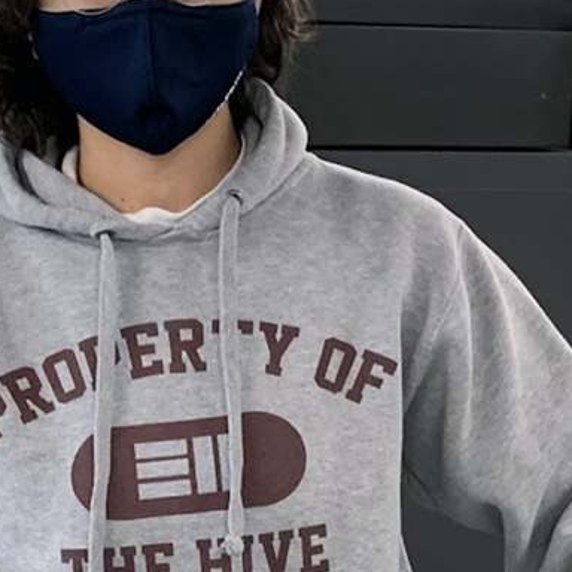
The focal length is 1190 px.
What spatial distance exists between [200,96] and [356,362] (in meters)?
0.27

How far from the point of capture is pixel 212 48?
104 cm

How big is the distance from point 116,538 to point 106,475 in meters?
0.05

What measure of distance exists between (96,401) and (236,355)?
4.8 inches

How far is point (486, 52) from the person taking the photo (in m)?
1.74

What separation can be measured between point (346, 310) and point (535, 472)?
0.74ft

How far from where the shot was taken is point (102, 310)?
98 cm

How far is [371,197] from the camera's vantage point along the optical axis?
3.50 feet

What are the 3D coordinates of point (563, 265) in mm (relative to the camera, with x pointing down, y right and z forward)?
(-28, 408, 1792)

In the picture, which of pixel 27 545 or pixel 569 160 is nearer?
pixel 27 545

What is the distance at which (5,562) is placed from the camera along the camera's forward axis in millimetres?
999

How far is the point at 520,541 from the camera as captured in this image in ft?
3.51

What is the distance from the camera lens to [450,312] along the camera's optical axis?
1.02 meters

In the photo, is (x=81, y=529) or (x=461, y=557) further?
(x=461, y=557)

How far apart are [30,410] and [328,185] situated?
1.09ft

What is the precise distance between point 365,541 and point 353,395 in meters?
0.12

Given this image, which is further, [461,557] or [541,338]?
[461,557]

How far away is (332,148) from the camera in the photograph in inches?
67.5

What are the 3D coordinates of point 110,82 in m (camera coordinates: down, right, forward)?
(-0.17, -0.15, 1.01)

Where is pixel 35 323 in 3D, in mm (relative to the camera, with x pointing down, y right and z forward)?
(32, -212, 994)

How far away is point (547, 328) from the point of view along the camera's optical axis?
109 centimetres
